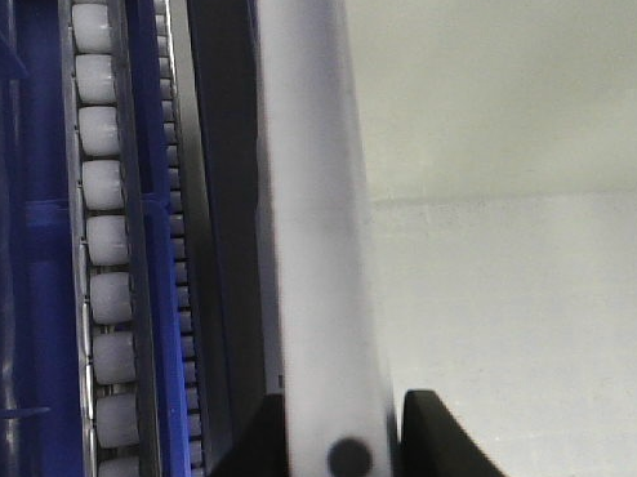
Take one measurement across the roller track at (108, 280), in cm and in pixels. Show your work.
True span: about 4.4 cm
Edges: (75, 282), (147, 278)
Apparent span = sqrt((147 - 75)^2 + (282 - 278)^2) = 72 px
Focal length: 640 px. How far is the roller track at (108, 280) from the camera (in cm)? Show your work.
Distance from the camera = focal length * true span / apparent span = 640 * 4.4 / 72 = 39.1 cm
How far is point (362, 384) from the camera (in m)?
0.093
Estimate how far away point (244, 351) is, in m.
0.325
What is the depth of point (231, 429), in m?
0.350
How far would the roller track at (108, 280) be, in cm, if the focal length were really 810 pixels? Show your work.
Distance from the camera = focal length * true span / apparent span = 810 * 4.4 / 72 = 49.5 cm
